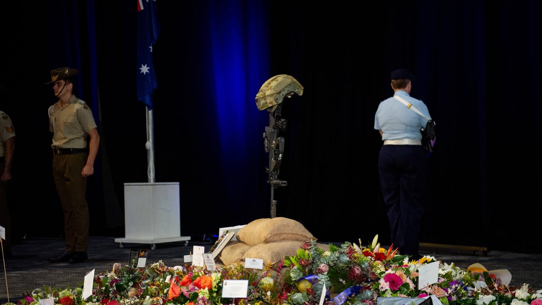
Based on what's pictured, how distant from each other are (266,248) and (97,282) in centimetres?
82

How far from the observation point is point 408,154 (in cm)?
877

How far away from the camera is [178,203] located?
12172 mm

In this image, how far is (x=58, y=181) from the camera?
10.1 meters

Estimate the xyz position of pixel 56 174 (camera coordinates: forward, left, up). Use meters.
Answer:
(10.07, 1.64, -0.17)

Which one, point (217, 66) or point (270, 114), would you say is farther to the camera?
point (217, 66)

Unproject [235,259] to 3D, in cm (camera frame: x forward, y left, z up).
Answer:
(646, 17, -52)

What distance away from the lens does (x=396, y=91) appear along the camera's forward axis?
9.02 meters

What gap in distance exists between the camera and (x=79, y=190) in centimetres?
994

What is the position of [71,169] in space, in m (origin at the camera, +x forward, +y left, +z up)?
(9.86, 1.49, -0.12)

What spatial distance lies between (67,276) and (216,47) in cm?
519

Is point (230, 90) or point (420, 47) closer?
point (420, 47)

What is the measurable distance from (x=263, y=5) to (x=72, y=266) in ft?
13.6

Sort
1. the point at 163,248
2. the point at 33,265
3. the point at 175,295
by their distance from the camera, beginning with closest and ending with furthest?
the point at 175,295
the point at 33,265
the point at 163,248

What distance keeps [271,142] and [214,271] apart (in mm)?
2414

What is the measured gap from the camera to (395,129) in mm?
8891

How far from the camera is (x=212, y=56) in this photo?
525 inches

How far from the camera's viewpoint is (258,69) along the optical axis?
12906mm

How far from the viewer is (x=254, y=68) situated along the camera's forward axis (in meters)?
13.0

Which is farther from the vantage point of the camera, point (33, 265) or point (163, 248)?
point (163, 248)

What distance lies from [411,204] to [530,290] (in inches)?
151

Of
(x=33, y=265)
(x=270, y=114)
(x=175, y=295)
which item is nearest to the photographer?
(x=175, y=295)

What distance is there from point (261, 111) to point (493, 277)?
24.9 ft
